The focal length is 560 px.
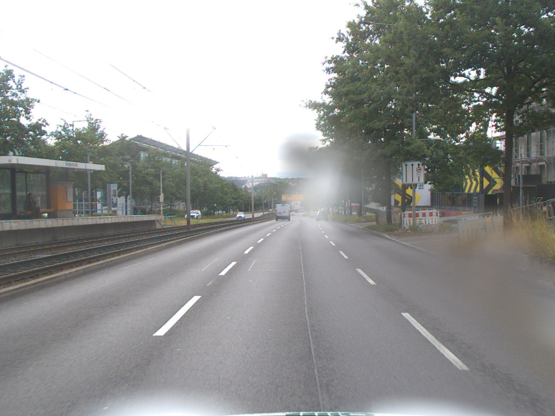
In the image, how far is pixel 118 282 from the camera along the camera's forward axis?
443 inches

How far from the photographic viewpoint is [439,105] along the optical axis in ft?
66.5

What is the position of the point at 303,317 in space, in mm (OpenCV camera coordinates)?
(360, 1451, 7776)

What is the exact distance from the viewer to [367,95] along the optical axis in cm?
3402

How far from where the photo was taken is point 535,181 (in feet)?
113

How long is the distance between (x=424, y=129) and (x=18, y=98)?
33850 mm

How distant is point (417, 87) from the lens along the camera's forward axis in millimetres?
15939

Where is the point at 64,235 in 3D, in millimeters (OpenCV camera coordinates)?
(-11251, 1386, 30112)

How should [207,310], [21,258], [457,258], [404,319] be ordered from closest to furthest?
[404,319], [207,310], [457,258], [21,258]

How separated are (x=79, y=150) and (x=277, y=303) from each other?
56401 millimetres

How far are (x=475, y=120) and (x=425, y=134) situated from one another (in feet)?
47.0

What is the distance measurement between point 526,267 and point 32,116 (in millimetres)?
46224

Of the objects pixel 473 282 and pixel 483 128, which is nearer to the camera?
pixel 473 282

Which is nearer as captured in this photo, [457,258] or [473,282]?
[473,282]

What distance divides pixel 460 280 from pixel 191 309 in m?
6.19

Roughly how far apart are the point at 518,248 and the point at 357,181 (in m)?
51.2

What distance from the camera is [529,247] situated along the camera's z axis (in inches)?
526

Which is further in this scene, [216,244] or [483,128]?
[216,244]

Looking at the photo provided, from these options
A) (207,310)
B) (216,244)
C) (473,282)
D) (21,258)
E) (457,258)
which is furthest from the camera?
(216,244)

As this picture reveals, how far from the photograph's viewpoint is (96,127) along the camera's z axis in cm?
6777

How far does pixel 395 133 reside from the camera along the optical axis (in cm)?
3594

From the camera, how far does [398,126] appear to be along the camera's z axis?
3912 centimetres

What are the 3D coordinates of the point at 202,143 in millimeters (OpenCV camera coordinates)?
(-5559, -4576, 41718)
